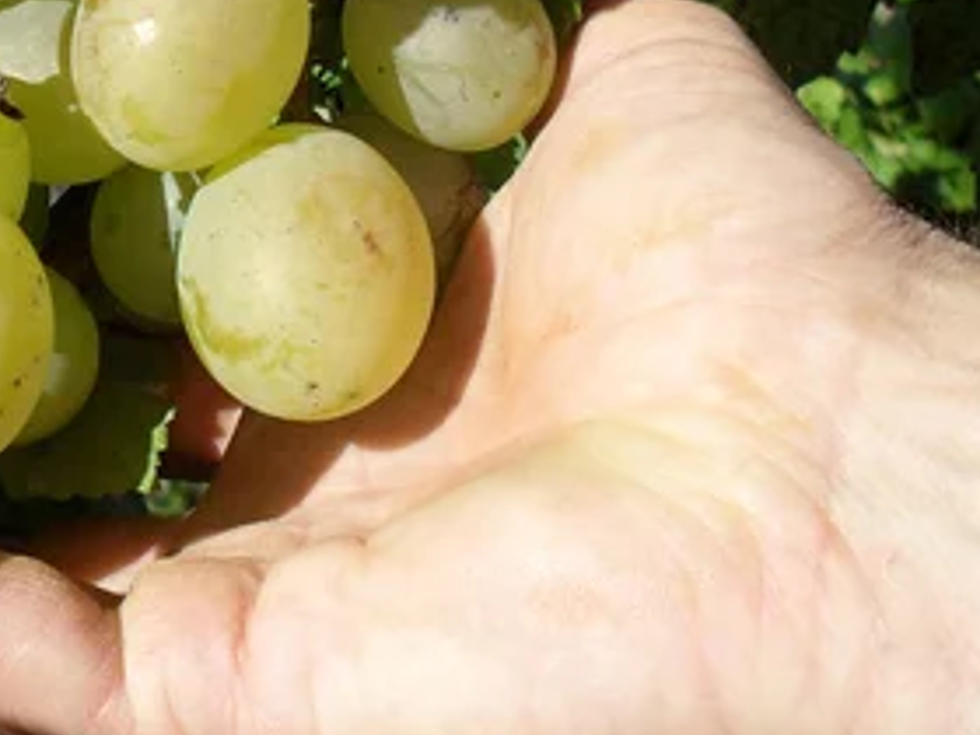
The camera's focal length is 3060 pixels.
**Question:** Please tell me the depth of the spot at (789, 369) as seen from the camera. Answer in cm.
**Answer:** about 28.5 centimeters

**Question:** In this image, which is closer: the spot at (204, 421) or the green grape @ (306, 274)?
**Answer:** the green grape @ (306, 274)

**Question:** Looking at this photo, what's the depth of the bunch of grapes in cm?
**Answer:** about 27.8 centimeters

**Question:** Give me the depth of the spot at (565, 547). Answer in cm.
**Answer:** about 27.3 centimeters

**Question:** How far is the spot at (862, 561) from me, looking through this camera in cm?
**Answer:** about 27.8 centimeters

